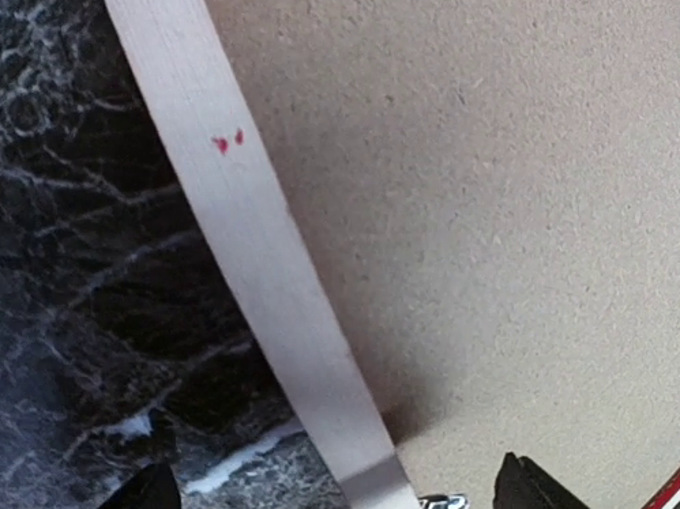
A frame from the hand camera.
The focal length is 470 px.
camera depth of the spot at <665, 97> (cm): 12.7
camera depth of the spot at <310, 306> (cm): 8.5
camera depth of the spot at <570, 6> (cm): 10.7
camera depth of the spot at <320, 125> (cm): 9.4
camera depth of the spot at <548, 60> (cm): 10.8
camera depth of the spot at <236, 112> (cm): 7.4
